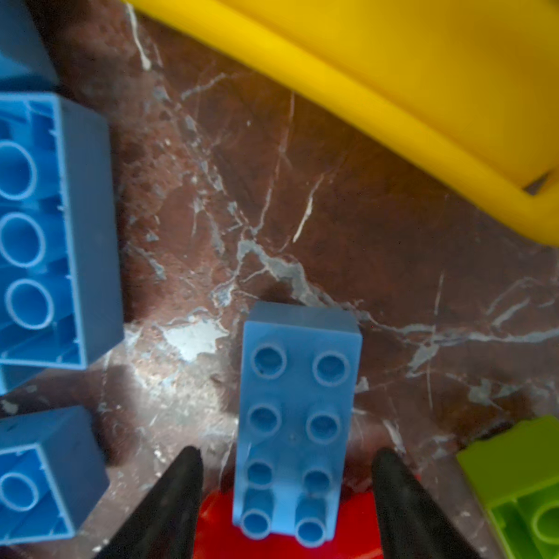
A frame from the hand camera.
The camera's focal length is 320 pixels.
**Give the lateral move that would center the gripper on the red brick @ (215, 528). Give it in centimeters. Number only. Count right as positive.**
-2.3

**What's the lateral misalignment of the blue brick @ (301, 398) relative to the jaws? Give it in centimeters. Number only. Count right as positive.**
0.4

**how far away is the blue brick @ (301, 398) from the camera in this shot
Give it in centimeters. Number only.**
8.5

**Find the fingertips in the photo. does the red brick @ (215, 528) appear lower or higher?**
lower

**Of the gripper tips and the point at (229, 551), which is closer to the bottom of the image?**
the point at (229, 551)

